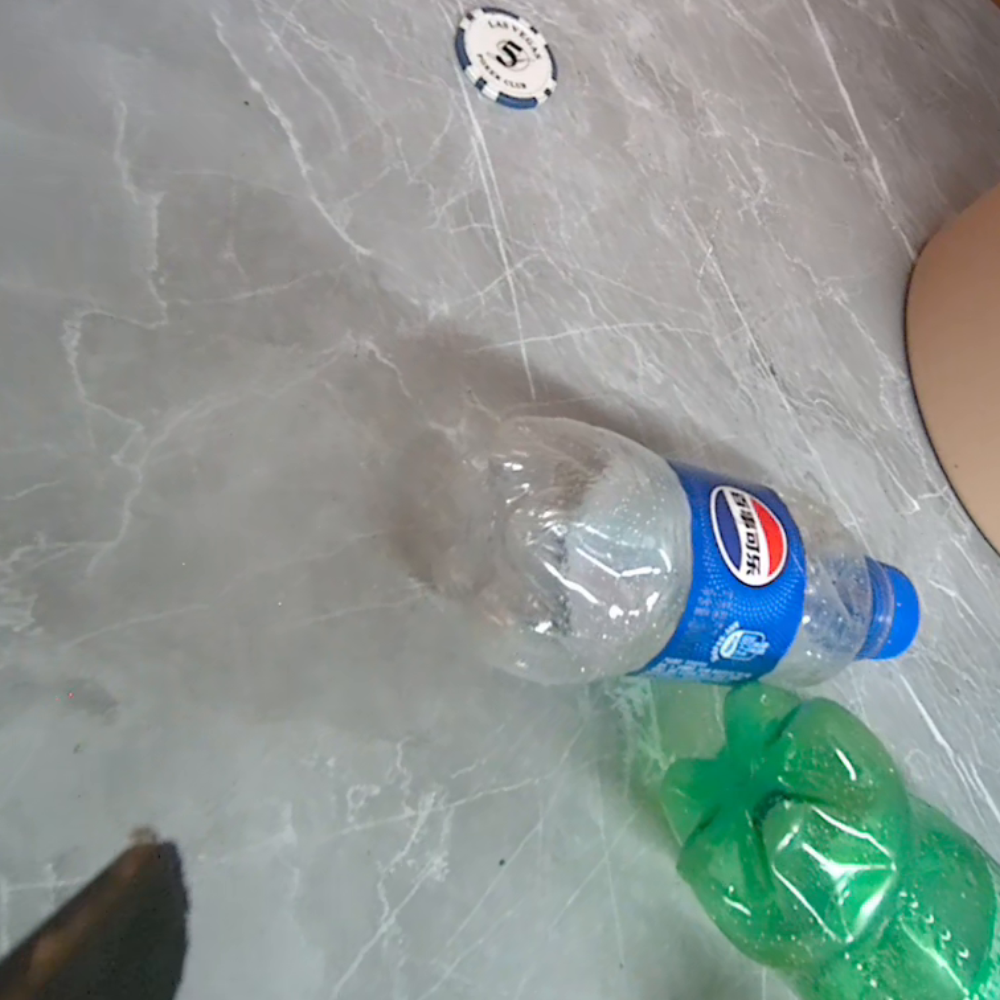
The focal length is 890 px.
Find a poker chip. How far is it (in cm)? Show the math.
Pixel: (507, 57)
Edges: (455, 39), (556, 76)
Size in pixels = √((556 - 455)² + (76 - 39)²) = 108 px
True size ≈ 3.9 cm
Depth = focal length × true size / size in pixels = 890 × 3.9 / 108 = 32.1 cm
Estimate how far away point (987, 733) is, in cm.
33.2
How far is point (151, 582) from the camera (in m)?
0.214
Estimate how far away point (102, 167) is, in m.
0.243
